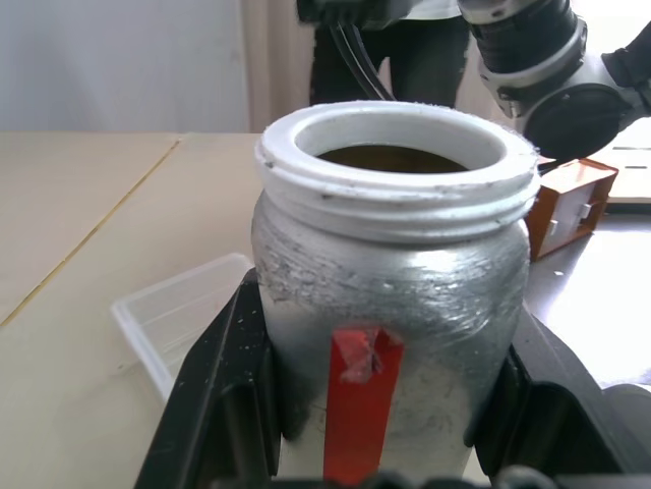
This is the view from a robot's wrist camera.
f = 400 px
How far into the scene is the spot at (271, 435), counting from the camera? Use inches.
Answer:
2.6 inches
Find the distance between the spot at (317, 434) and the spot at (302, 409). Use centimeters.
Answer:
0.5 centimeters
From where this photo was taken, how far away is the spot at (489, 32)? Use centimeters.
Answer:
24.1 centimeters
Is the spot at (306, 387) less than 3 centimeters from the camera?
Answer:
nope
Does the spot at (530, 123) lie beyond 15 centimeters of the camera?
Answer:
yep
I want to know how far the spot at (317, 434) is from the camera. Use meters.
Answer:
0.067 meters
